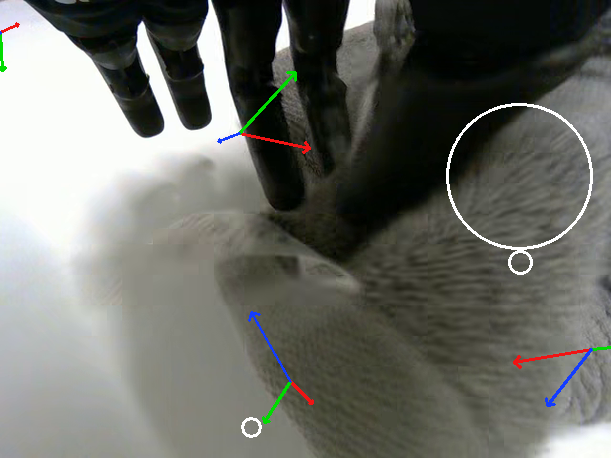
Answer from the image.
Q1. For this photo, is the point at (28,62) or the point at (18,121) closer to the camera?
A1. The point at (18,121), by the look of it.

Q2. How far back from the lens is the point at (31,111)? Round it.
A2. The camera is 27 centimetres from the point at (31,111).

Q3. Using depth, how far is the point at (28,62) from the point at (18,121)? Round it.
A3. My estimate is 9 centimetres.

